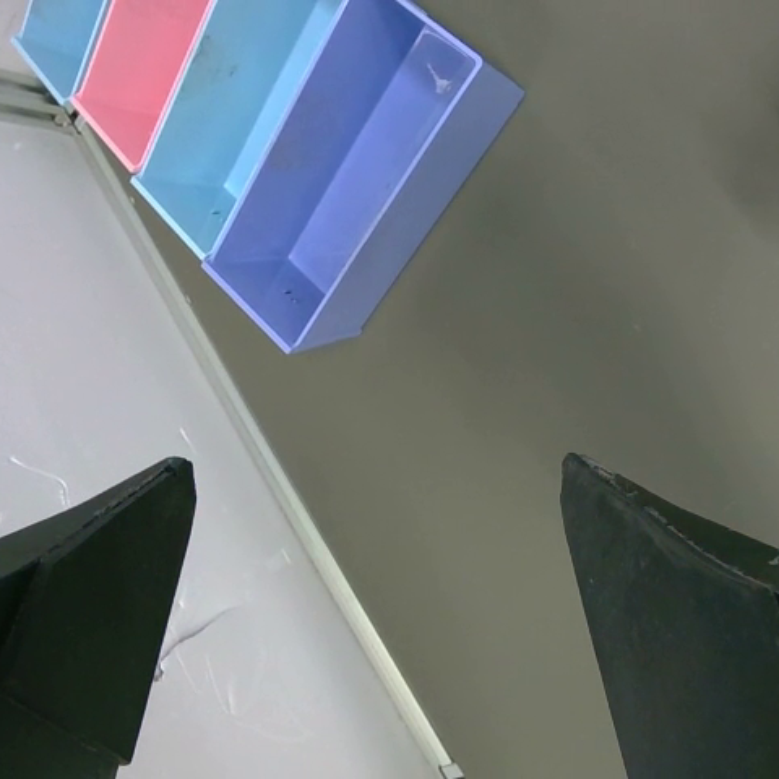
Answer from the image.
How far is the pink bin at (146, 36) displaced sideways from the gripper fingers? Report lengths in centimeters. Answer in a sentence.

Relative to the jaws, the side-to-side position of the pink bin at (146, 36) is 14.5 cm to the left.

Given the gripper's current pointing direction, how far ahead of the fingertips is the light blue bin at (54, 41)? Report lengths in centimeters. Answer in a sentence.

In the gripper's forward direction, the gap from the tips to the light blue bin at (54, 41) measures 37.3 cm.

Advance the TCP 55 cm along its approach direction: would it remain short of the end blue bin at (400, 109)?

Nope.

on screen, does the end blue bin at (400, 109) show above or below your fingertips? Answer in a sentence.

In the 2D image, the end blue bin at (400, 109) is above the fingertips.

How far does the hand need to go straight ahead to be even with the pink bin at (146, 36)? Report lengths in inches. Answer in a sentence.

For the fingertips to be even with the pink bin at (146, 36), the arm must advance 13.5 in.

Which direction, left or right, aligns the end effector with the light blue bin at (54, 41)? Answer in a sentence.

Relative to the end effector, the light blue bin at (54, 41) falls on the left.

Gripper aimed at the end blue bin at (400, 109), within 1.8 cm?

Nope.

